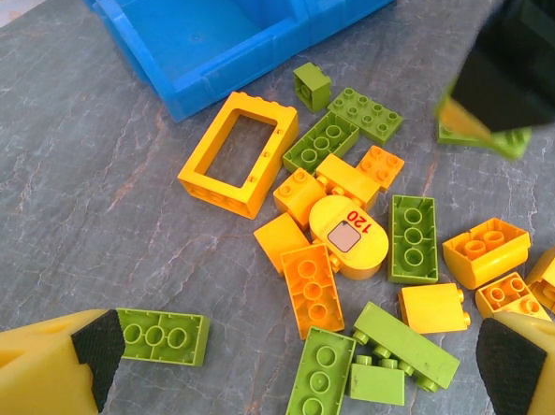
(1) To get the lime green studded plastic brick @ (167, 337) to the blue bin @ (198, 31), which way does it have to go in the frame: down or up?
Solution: up
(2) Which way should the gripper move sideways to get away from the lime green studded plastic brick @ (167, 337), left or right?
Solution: right
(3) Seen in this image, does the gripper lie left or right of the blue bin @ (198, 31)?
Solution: right
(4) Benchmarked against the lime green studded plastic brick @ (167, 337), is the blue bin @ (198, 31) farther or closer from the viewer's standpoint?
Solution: farther
